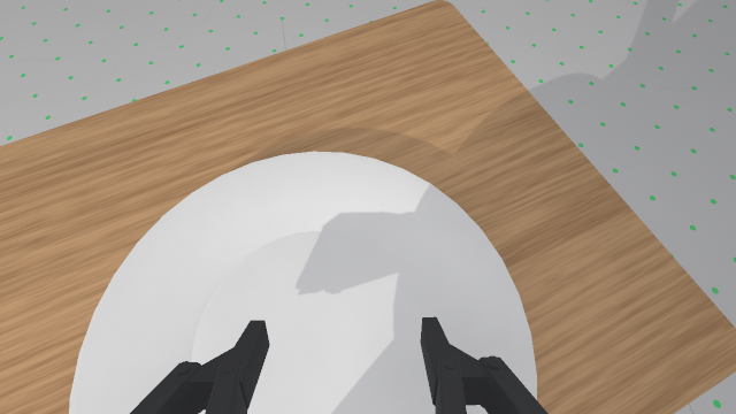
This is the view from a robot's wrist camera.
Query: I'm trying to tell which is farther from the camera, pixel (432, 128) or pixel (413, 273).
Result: pixel (432, 128)
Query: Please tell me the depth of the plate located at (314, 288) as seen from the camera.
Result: roughly 6.4 inches
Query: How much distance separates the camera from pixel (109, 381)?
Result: roughly 5.4 inches
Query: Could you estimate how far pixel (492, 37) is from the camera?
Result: roughly 9.4 inches
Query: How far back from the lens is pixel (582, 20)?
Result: roughly 9.6 inches
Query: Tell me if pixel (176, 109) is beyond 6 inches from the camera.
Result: yes
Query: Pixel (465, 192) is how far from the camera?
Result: roughly 7.4 inches
